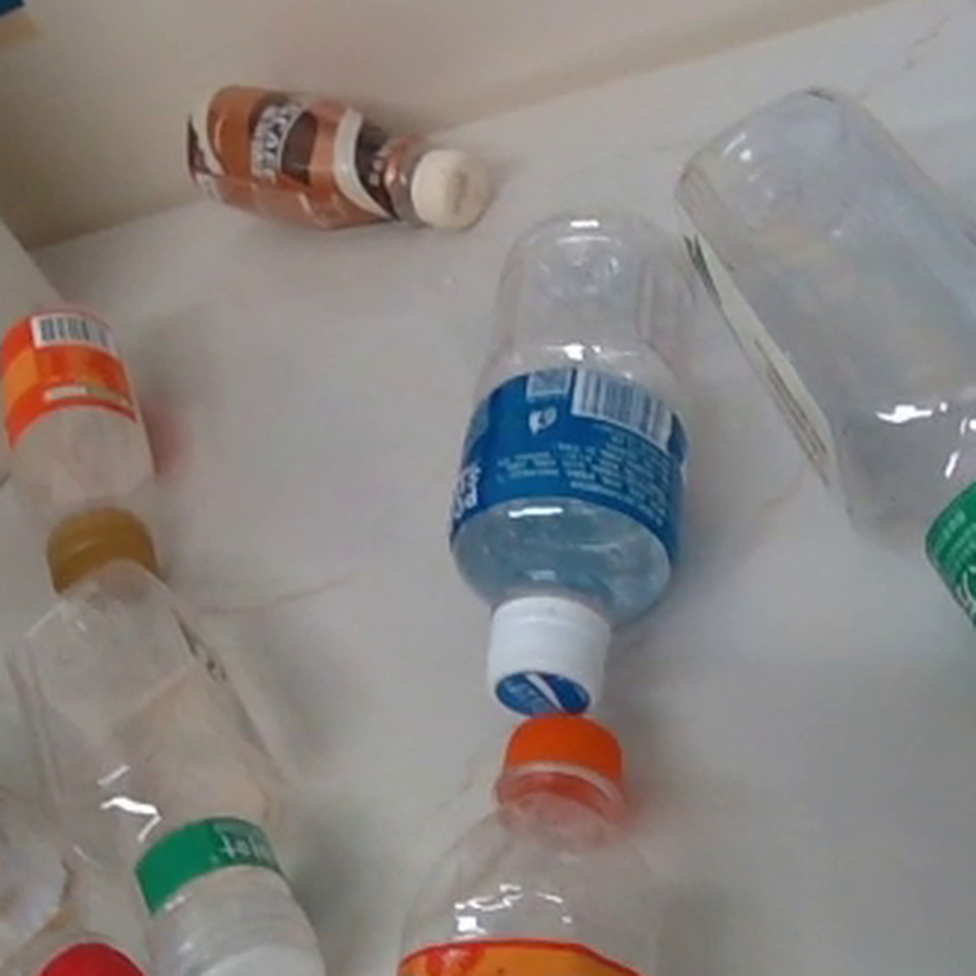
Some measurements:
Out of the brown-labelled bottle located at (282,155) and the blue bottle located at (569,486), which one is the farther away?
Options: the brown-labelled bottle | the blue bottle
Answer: the brown-labelled bottle
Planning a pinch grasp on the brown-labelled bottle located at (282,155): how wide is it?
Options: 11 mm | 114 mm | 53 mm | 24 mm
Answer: 53 mm
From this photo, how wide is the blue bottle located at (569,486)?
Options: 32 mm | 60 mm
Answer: 60 mm
